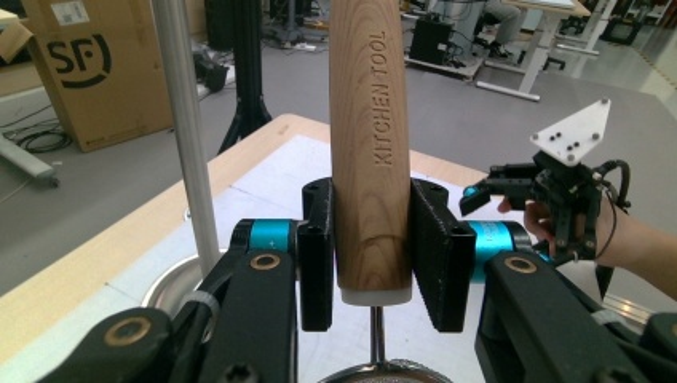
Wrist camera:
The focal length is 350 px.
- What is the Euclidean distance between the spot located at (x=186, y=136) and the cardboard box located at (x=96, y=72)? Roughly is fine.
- approximately 1.7 meters
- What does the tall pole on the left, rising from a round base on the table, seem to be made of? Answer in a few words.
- Shiny silver metal
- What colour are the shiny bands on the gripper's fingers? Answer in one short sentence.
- The bands are bright blue.
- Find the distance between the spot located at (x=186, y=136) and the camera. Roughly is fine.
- approximately 0.2 meters
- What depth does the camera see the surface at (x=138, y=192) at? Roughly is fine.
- approximately 1.5 meters
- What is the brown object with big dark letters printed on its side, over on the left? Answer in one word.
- Box
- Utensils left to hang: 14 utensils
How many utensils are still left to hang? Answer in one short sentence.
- There are 14 utensils left to hang.
